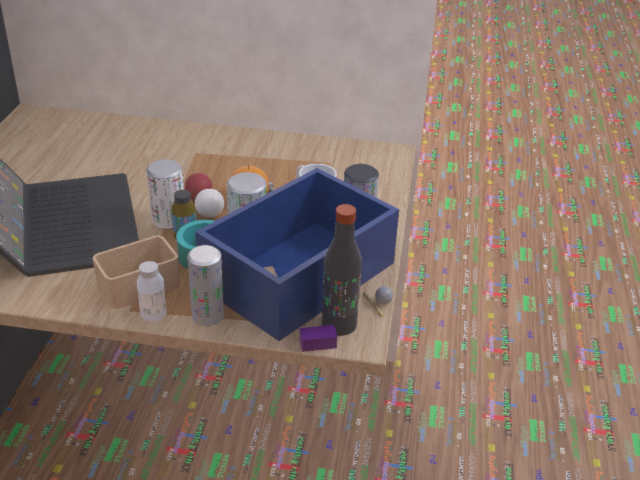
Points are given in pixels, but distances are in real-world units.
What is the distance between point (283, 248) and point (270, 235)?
1.58 inches

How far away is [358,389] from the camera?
224.2 centimetres

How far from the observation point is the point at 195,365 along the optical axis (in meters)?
2.30

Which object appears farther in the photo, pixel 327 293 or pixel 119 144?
pixel 119 144

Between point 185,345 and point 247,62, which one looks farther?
point 247,62

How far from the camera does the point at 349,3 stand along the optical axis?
1.77 meters

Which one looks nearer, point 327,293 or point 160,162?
point 327,293

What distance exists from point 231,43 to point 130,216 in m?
0.48

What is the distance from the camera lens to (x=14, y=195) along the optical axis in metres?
1.64

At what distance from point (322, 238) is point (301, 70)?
17.85 inches

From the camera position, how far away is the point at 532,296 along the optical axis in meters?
2.58

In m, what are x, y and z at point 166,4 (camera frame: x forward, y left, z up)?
(1.834, 0.333, 0.511)

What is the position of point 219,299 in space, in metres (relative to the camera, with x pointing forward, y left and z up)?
(1.386, 0.165, -0.097)

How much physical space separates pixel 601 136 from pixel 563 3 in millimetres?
1549

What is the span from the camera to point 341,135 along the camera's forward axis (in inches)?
76.79

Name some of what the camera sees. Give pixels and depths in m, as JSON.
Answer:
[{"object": "ball", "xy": [209, 203], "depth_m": 1.631}, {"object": "can", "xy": [206, 285], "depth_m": 1.353}]

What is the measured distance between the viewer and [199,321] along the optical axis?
1.40 meters

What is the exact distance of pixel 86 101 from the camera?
2.01 metres
